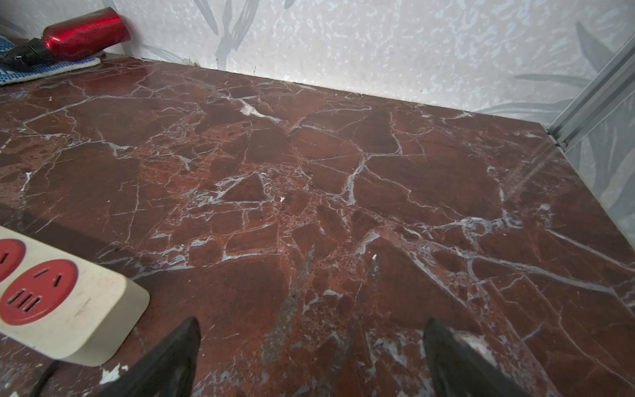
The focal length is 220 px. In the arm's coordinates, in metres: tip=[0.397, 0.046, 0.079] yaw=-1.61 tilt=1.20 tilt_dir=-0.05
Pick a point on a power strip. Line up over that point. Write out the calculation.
Power strip: pixel (71, 308)
Going straight down, the gripper lands at: (306, 359)
Offset right in the image: about -0.142 m
Offset up in the image: about 0.016 m
Image right, in the arm's axes = (cos(yaw), sin(yaw)) = (cos(-1.61), sin(-1.61)) = (-0.039, -0.999)
Image up, in the arm's axes = (-sin(yaw), cos(yaw)) = (0.999, -0.039)
Move = offset right * image right + offset up * image up = -0.142 * (-0.039, -0.999) + 0.016 * (0.999, -0.039) = (0.022, 0.141) m
Target = tip + move = (0.397, 0.046) + (0.022, 0.141) = (0.419, 0.187) m
Distance to move = sqrt(0.022^2 + 0.141^2) = 0.143 m
Lined up to begin with (within 0.02 m)? 0.143 >= 0.02, so no
